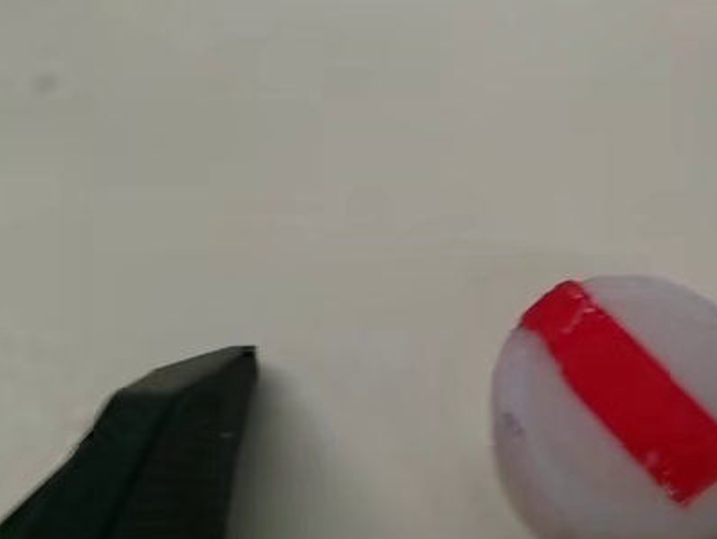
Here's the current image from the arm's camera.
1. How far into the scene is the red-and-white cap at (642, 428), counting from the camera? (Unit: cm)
7.8cm.
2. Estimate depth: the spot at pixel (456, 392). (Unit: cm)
10.0cm.
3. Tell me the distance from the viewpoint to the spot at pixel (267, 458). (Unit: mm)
98mm.
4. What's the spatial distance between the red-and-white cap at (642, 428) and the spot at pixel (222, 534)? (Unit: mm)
51mm.
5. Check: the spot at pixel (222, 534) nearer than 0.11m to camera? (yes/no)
Yes.
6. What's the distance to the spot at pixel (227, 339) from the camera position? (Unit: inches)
4.3in.
